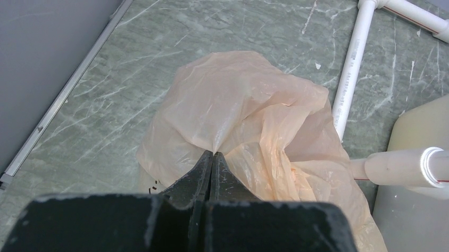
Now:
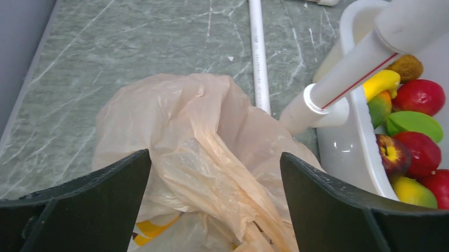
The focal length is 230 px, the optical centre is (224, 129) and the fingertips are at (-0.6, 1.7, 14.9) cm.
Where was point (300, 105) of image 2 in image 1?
[408, 164]
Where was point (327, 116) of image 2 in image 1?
[437, 189]
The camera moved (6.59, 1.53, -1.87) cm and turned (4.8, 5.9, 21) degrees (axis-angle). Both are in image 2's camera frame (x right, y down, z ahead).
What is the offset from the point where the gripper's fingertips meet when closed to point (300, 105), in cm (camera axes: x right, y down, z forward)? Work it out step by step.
Match in image 1: (408, 164)
Lens distortion: small
With the camera's turn undone = (408, 164) rotated by (-4.8, -5.9, -21) degrees = (377, 120)
Shift in x = 377 - 300 = 77 px
Pixels from centre = 377 - 224 = 153 px
Depth = (focal length * move right - pixels from centre * move ahead) / shift = (230 * 6.59 - 153 * (-1.87)) / 77 = (1515.7 - (-286.11)) / 77 = 1801.81 / 77 = 23.4 cm
Right of the camera = (x - centre x) * depth / focal length = (300 - 224) * 23.4 / 230 = 7.7 cm
Down from the camera = (y - centre y) * depth / focal length = (105 - 129) * 23.4 / 230 = -2.4 cm
From the fingertips = (right, down, depth) - fingertips = (7.7, -2.4, 23.4) - (-0.6, 1.7, 14.9) = (8.3, -4.1, 8.5) cm
If I closed now, would that point be between the fingertips? no
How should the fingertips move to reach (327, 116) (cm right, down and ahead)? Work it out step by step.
Match in image 1: (437, 189)
Lens distortion: small
With the camera's turn undone = (437, 189) rotated by (-4.8, -5.9, -21) degrees = (409, 132)
Shift in x = 409 - 327 = 82 px
Pixels from centre = 409 - 224 = 185 px
Depth = (focal length * move right - pixels from centre * move ahead) / shift = (230 * 6.59 - 185 * (-1.87)) / 82 = (1515.7 - (-345.95)) / 82 = 1861.65 / 82 = 22.7 cm
Right of the camera = (x - centre x) * depth / focal length = (327 - 224) * 22.7 / 230 = 10.2 cm
Down from the camera = (y - centre y) * depth / focal length = (116 - 129) * 22.7 / 230 = -1.3 cm
From the fingertips = (right, down, depth) - fingertips = (10.2, -1.3, 22.7) - (-0.6, 1.7, 14.9) = (10.8, -3.0, 7.8) cm
If I closed now, would that point be between the fingertips? no
